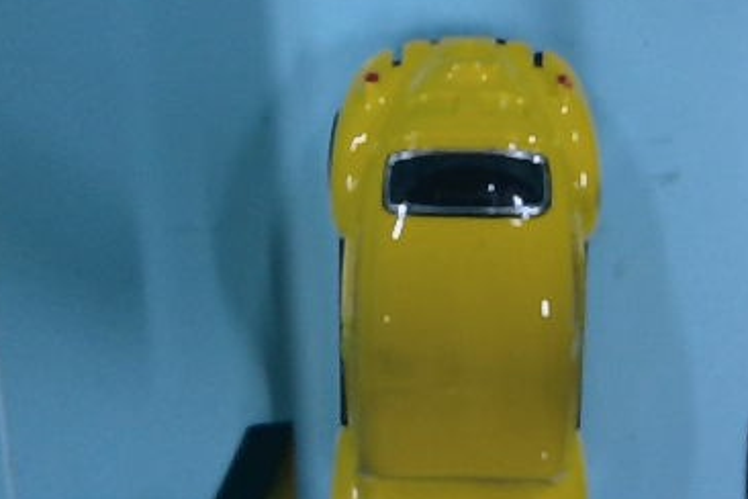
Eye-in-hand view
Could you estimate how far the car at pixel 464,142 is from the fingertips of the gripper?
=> 0.057 m
